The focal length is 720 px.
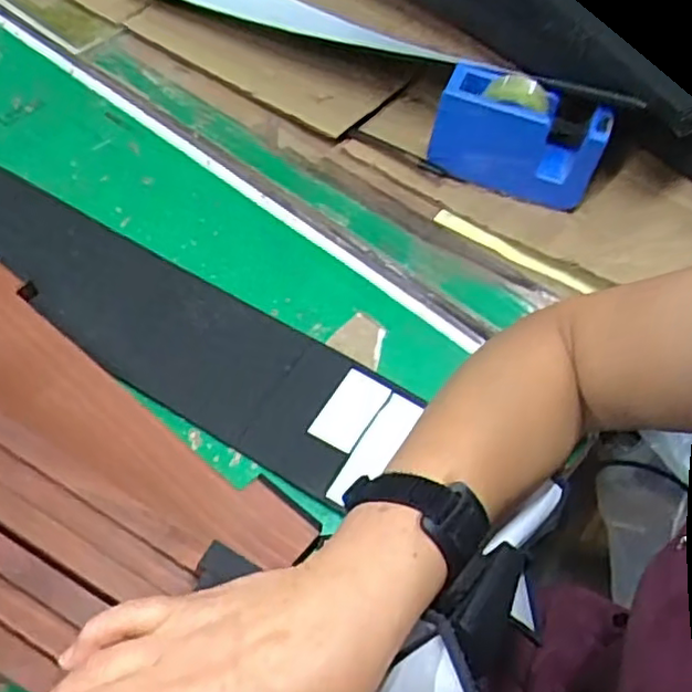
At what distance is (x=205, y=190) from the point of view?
58.9 cm

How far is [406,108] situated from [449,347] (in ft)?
0.85

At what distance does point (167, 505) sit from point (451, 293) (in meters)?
0.26

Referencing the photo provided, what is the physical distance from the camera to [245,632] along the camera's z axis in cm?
30.4

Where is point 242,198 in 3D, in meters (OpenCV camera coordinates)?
(-0.085, -0.122, 0.591)

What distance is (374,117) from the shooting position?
24.87 inches

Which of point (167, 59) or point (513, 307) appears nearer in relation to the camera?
point (513, 307)

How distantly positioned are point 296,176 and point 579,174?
22.8cm

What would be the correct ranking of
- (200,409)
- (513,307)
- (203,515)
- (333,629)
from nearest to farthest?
1. (333,629)
2. (203,515)
3. (200,409)
4. (513,307)

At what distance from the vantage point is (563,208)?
588 millimetres

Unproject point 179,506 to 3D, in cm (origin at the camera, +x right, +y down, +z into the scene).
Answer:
(-9.7, 9.3, 41.6)

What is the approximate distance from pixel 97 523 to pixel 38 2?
57.1 cm

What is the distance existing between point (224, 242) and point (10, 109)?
0.24 meters

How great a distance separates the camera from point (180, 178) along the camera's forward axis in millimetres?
594

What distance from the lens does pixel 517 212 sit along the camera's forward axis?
58.7 cm

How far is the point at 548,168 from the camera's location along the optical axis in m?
0.57

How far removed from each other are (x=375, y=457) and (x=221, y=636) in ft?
0.73

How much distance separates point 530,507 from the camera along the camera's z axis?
44.6 cm

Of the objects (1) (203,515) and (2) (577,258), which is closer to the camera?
(1) (203,515)

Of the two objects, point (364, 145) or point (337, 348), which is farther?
point (364, 145)

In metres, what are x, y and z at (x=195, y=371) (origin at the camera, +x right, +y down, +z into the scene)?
(-0.102, 0.018, 0.484)

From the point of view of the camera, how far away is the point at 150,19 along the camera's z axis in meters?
0.69

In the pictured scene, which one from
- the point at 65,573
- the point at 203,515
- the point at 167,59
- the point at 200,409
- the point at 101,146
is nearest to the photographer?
the point at 65,573
